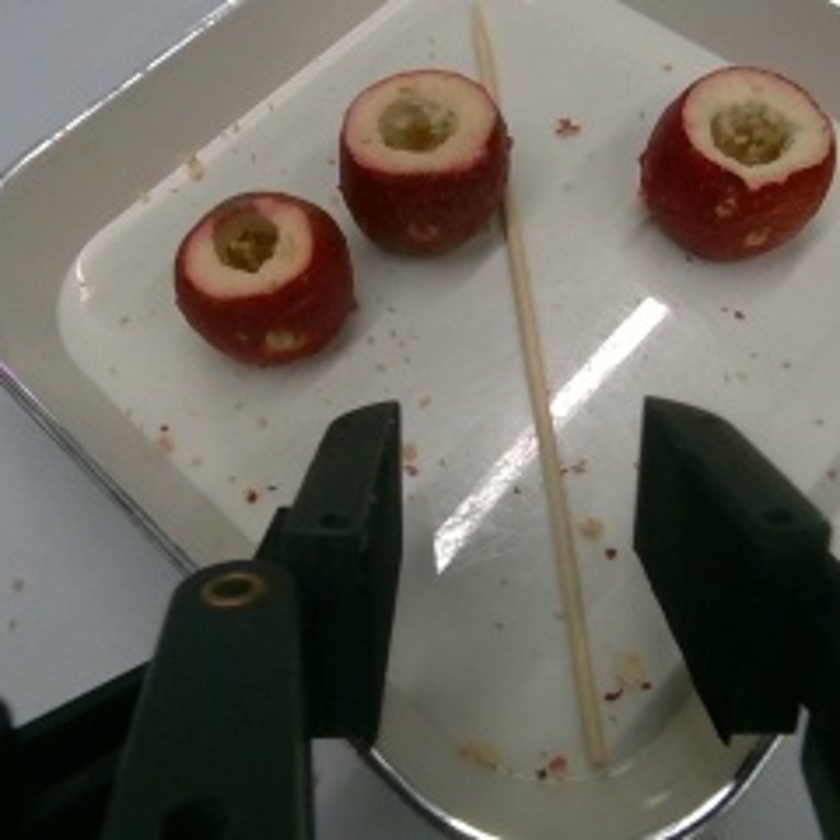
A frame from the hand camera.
Input: The red fruit slice at x=267, y=302: how wide in cm? Reply in plain English.
Output: To fit around the red fruit slice at x=267, y=302, the fingers should spread 2.8 cm.
Input: How far off is the red fruit slice at x=267, y=302 from whoever took this picture in cm? Reply in plain English.
Output: The z-distance from the camera to the red fruit slice at x=267, y=302 is 11.8 cm.
Input: Tell me the distance from the viewpoint to the thin wooden skewer at x=551, y=460. Report lengths in cm. Reply in plain English.
Output: The camera is separated from the thin wooden skewer at x=551, y=460 by 12.4 cm.
